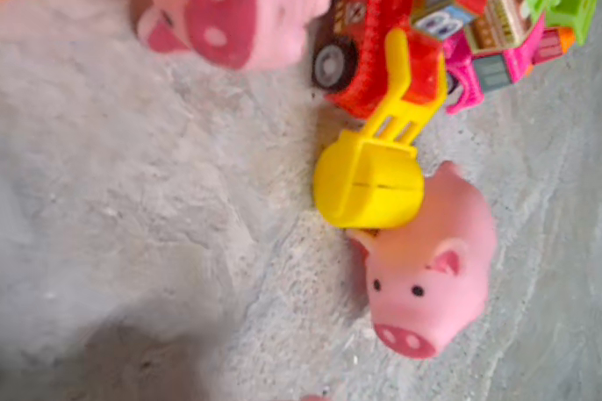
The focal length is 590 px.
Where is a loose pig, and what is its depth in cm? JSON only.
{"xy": [426, 270], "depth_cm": 14.4}
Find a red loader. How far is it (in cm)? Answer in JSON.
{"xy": [378, 34], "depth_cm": 13.7}
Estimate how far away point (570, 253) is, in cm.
27.9
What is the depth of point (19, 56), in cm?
9.8
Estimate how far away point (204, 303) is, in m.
0.128
